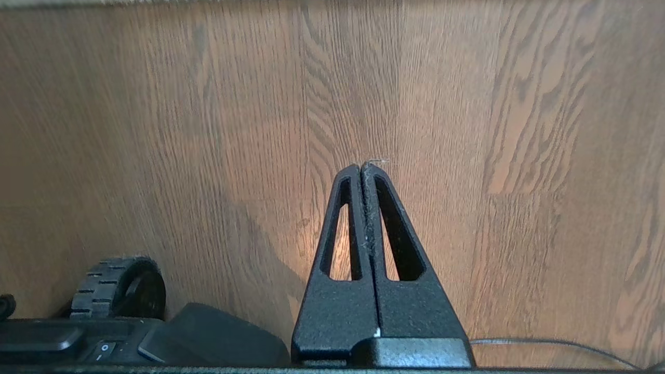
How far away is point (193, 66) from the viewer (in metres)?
0.445

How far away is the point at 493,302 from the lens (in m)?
0.545

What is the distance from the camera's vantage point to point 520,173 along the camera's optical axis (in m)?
0.476

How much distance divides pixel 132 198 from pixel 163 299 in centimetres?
17.2

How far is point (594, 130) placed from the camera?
0.458 meters

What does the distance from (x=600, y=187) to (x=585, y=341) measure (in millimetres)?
284

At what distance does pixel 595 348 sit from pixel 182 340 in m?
0.672

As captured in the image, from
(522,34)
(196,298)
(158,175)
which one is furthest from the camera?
(196,298)

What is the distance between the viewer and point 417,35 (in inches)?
16.60

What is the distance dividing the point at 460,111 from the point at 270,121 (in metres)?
0.261

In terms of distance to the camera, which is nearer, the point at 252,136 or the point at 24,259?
the point at 252,136

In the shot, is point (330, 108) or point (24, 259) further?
point (24, 259)

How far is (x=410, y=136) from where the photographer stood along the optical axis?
0.464 m

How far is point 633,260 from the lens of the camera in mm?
527

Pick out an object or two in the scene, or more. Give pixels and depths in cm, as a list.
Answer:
- floor [468,130]: 45.8 cm

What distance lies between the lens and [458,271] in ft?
1.733

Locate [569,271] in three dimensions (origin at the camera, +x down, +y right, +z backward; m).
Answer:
(0.130, 0.380, -0.530)

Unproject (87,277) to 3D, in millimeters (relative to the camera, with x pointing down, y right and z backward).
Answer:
(117, -331, -449)
